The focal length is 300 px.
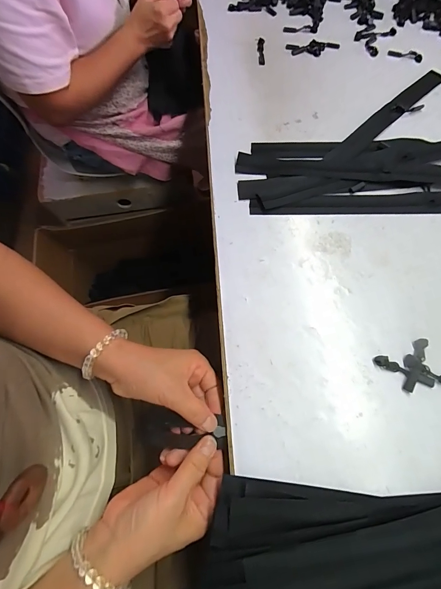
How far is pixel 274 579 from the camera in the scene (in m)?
0.267

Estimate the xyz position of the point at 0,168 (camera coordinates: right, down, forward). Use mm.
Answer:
(-871, -512, 1266)

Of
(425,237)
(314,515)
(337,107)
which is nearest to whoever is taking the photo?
(314,515)

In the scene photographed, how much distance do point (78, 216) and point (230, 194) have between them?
0.606m

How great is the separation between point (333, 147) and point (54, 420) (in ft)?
1.560

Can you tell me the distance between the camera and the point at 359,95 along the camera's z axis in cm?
43.7

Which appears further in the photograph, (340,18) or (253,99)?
(340,18)

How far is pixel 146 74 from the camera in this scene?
65.2cm

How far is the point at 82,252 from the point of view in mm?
949

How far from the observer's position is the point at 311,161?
0.409 metres

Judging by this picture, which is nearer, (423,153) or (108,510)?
(108,510)

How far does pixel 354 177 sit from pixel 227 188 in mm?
177

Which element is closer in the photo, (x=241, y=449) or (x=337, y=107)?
(x=241, y=449)

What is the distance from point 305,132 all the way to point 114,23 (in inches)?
15.57

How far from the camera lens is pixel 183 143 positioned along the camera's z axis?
0.676 m

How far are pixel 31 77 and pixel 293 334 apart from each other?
52.7 centimetres

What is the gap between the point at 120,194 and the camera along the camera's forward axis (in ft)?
2.614

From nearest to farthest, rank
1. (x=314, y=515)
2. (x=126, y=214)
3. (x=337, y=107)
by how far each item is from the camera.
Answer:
(x=314, y=515)
(x=337, y=107)
(x=126, y=214)

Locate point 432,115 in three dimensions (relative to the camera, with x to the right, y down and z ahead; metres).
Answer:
(0.337, -0.284, 0.426)

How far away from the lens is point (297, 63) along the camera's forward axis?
48.6cm

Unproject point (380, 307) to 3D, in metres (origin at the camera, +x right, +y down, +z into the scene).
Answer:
(0.189, 0.014, 0.339)

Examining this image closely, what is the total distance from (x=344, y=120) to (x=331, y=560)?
1.717 ft

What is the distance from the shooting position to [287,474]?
30.0 centimetres
